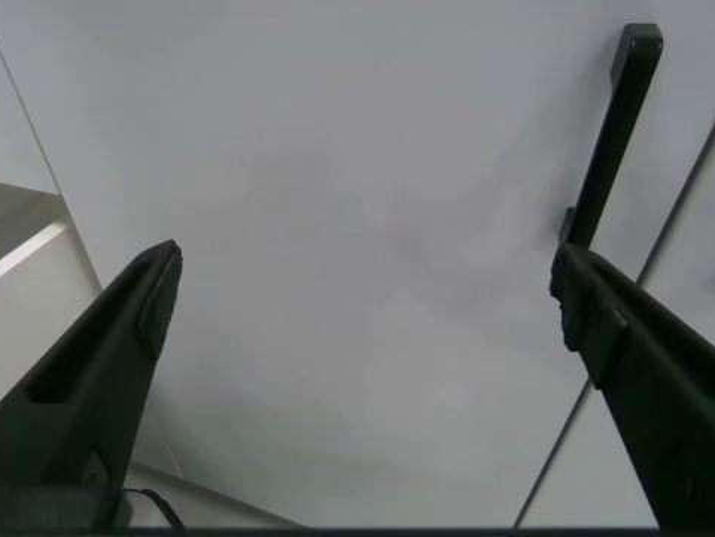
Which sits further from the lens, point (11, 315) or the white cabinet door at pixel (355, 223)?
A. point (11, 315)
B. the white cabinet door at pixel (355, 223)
A.
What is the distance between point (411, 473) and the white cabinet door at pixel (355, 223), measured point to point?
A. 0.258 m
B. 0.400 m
A.
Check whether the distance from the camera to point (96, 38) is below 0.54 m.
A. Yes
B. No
A.
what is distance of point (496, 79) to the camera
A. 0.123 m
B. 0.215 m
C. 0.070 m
B.
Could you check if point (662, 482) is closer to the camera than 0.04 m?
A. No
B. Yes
A.
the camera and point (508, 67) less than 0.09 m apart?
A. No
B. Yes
A.
